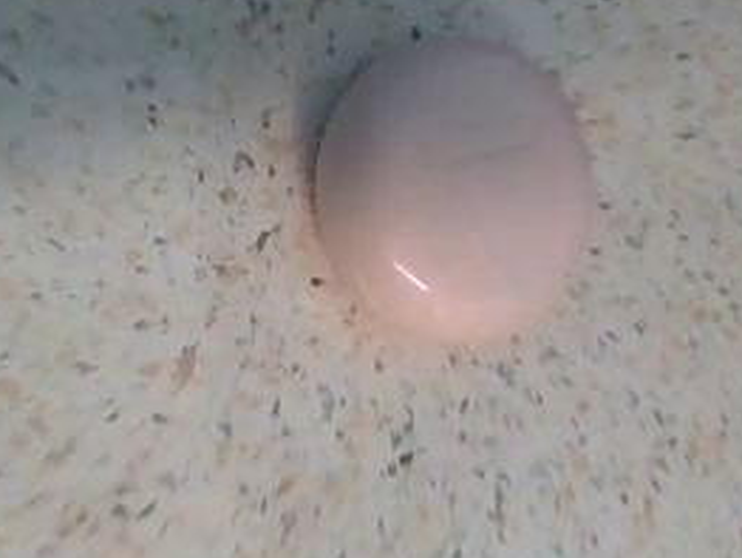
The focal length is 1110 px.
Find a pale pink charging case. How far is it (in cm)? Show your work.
Position in the image: (454, 191)
Opposite edges: (454, 41), (454, 338)
Apparent size = 338 - 41 = 297 px
True size: about 4.7 cm
Distance from the camera = focal length * true size / apparent size = 1110 * 4.7 / 297 = 17.6 cm
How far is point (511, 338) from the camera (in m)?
0.202
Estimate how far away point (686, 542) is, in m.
0.226
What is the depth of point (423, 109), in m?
0.169
